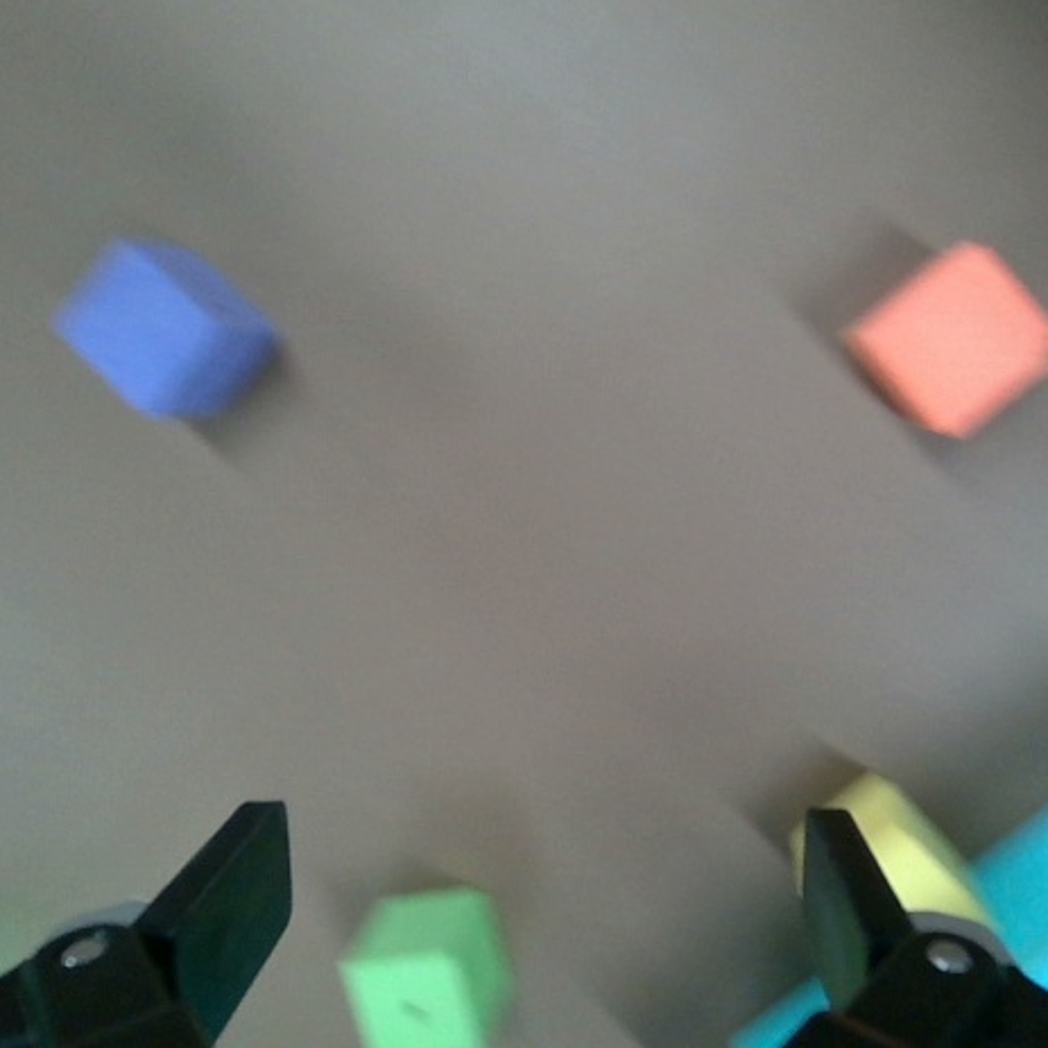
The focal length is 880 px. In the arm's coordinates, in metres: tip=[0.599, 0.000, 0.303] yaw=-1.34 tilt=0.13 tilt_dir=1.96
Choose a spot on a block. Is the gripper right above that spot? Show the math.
Block: pixel (157, 322)
Where the gripper would land: (661, 542)
Gap right in the image: about -0.236 m
Gap up in the image: about 0.115 m
Image right, in the arm's axes = (cos(yaw), sin(yaw)) = (cos(-1.34), sin(-1.34)) = (0.229, -0.973)
Image up, in the arm's axes = (-sin(yaw), cos(yaw)) = (0.973, 0.229)
Move = gap right * image right + gap up * image up = -0.236 * (0.229, -0.973) + 0.115 * (0.973, 0.229) = (0.058, 0.256) m
Goal = tip + move = (0.599, 0.000) + (0.058, 0.256) = (0.657, 0.256) m
Distance to move = sqrt(0.058^2 + 0.256^2) = 0.262 m
Lined up (within 0.02 m)? 0.262 >= 0.02, so no
